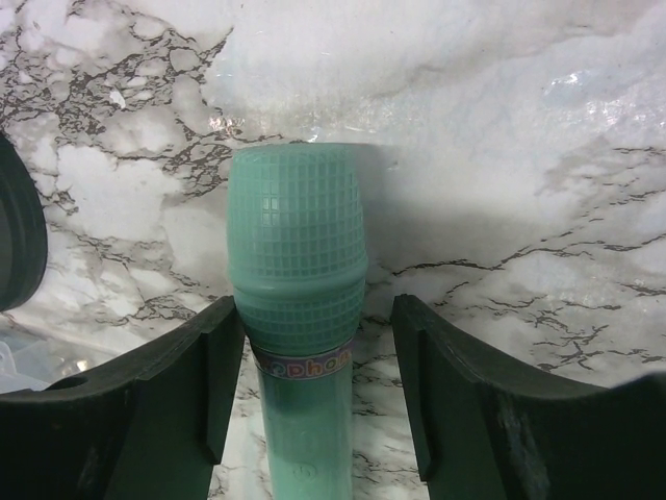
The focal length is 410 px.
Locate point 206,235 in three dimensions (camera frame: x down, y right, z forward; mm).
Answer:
(-7, -54, 170)

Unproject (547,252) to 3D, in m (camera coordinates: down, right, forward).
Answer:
(0.000, 0.069, 0.133)

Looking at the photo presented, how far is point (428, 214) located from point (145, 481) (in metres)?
0.109

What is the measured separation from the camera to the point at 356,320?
0.131m

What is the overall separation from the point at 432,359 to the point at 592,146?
83 mm

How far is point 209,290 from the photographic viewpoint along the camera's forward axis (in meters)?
0.178

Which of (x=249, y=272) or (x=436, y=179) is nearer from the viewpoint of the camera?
(x=249, y=272)

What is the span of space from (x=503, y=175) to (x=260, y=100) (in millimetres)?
88

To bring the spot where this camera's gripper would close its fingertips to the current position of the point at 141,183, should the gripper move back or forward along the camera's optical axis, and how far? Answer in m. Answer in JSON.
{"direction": "forward", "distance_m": 0.024}

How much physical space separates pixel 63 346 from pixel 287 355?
0.515 ft

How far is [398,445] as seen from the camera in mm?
171

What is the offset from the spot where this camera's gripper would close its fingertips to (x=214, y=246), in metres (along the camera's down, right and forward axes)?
(-0.022, -0.044, 0.021)

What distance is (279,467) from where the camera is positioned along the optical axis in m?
0.147

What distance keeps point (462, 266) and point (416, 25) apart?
3.12 inches

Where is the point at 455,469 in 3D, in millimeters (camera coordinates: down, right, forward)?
(41, 23, 77)

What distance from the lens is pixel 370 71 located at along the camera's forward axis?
13.3 cm

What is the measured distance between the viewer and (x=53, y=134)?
0.180 meters

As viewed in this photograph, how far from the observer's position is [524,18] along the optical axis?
117 mm

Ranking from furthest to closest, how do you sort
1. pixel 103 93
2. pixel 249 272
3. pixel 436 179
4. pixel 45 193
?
pixel 45 193, pixel 103 93, pixel 436 179, pixel 249 272

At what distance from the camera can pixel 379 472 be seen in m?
0.178

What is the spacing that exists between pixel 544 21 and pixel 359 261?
87 millimetres

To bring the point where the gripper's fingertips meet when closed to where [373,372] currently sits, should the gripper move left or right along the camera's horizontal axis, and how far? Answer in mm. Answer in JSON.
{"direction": "right", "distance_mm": 21}

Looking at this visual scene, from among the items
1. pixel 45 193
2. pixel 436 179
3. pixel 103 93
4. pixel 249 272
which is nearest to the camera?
pixel 249 272

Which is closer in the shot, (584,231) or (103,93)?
(584,231)

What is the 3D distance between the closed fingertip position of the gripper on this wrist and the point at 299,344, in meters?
0.029

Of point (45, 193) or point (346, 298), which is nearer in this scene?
point (346, 298)

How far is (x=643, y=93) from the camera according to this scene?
0.114 metres
